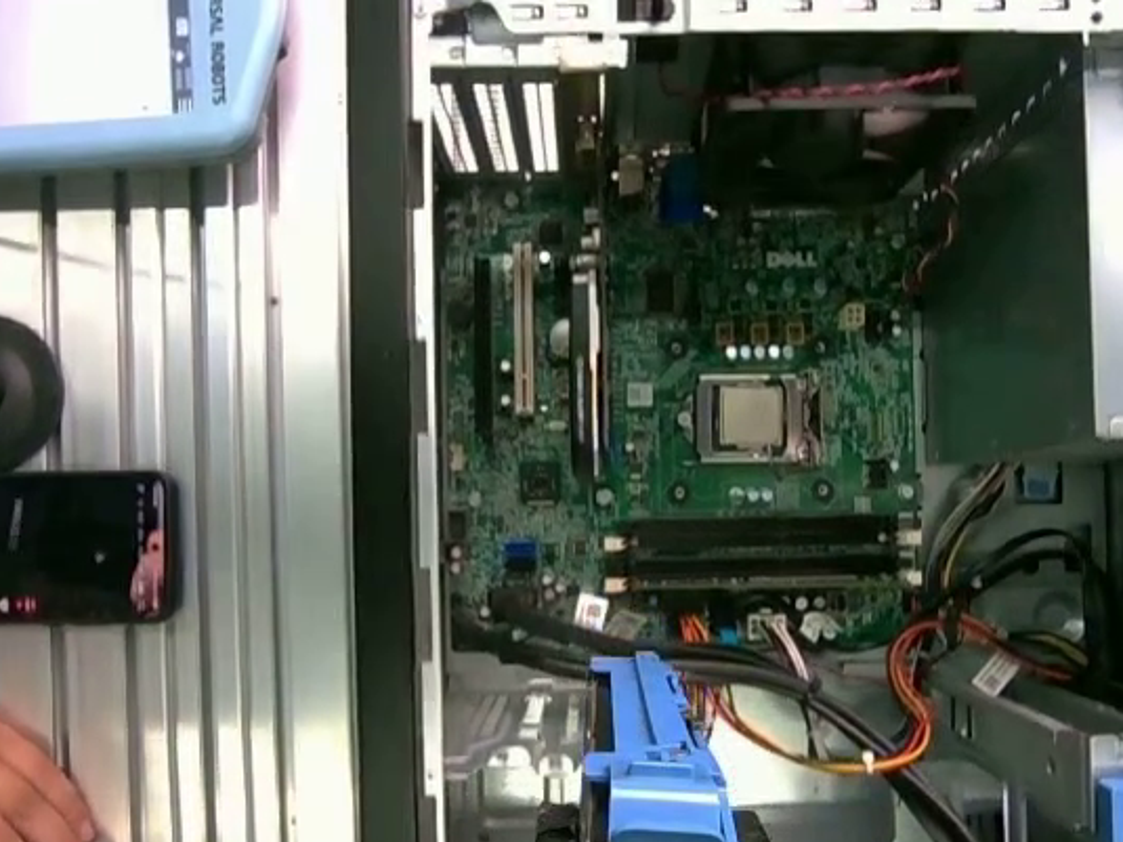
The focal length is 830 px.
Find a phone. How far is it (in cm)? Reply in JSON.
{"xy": [30, 546], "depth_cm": 42.6}
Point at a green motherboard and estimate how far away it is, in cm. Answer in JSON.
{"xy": [754, 393], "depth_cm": 42.4}
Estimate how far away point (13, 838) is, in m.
0.392
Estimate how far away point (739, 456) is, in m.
0.424
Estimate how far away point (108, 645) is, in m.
0.438
